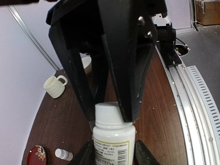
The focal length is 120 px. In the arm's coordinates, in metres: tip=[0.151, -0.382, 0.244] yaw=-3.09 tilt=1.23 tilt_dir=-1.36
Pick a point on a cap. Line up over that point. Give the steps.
Cap: pixel (108, 111)
Going straight down, the gripper lands at: (114, 146)
Gap right in the image ≈ 0.012 m (measured in the arm's xy plane; from this camera angle, the point appears left of the landing spot)
Gap up in the image ≈ 0.012 m
Image right, in the arm's axes = (cos(yaw), sin(yaw)) = (cos(-3.09), sin(-3.09)) = (-0.999, -0.052)
Image up, in the arm's axes = (-sin(yaw), cos(yaw)) = (0.052, -0.999)
Move = gap right × image right + gap up × image up = 0.012 × (-0.999, -0.052) + 0.012 × (0.052, -0.999) = (-0.011, -0.013) m
New position = tip + move = (0.151, -0.382) + (-0.011, -0.013) = (0.140, -0.395) m
Length of the move = √((-0.011)² + (-0.013)²) = 0.017 m
Lined up before moving (within 0.02 m)? 0.017 < 0.02, so yes
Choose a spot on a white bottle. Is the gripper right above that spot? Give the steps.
White bottle: pixel (113, 141)
Going straight down, the gripper lands at: (114, 146)
Gap right in the image ≈ 0.010 m
Gap up in the image ≈ -0.005 m (measured in the arm's xy plane; from this camera angle, the point appears above the landing spot)
Image right, in the arm's axes = (cos(yaw), sin(yaw)) = (cos(-3.09), sin(-3.09)) = (-0.999, -0.052)
Image up, in the arm's axes = (-sin(yaw), cos(yaw)) = (0.052, -0.999)
Move = gap right × image right + gap up × image up = 0.010 × (-0.999, -0.052) + (-0.005) × (0.052, -0.999) = (-0.010, 0.004) m
New position = tip + move = (0.151, -0.382) + (-0.010, 0.004) = (0.141, -0.378) m
Length of the move = √((-0.010)² + 0.004²) = 0.011 m
Lined up (within 0.02 m)? 0.011 < 0.02, so yes
